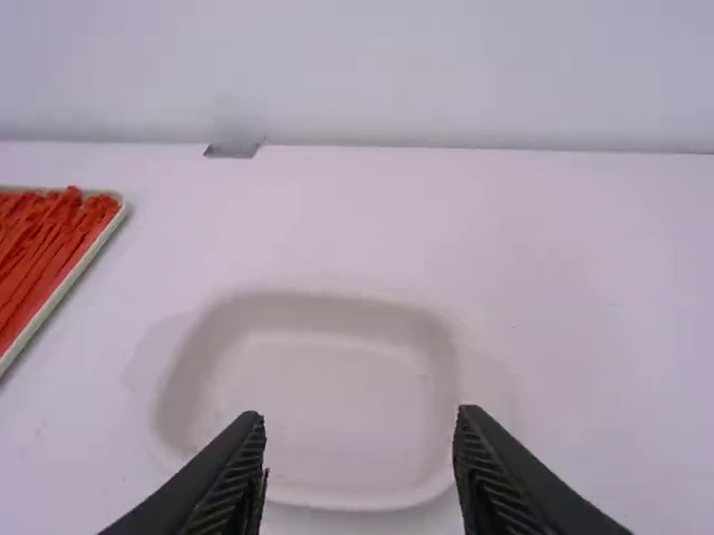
Q1. What is the distance between the camera and the white dish at <334, 308>? A rough figure will do. Reply in plain English.
A1. In camera coordinates, the white dish at <334, 308> has a depth of 33 cm.

Q2. What depth does the camera see the spot at <522, 174> at? A rough figure will do. Reply in plain English.
A2. The spot at <522, 174> lies at roughly 48 cm from the camera.

Q3. Estimate depth: the spot at <444, 327>. A rough figure will do. Reply in plain English.
A3. The camera sees the spot at <444, 327> at a depth of 29 cm.

Q4. The spot at <223, 254> and the spot at <447, 88>: how much farther off is the second one? A rough figure will do. Reply in plain English.
A4. The depth of the spot at <447, 88> exceeds that of the spot at <223, 254> by 8 cm.

Q5. Please estimate how far the spot at <38, 304> lies from the white dish at <334, 308>. A rough figure will do. Reply in plain English.
A5. As the crow flies, the spot at <38, 304> to the white dish at <334, 308> is 25 cm.

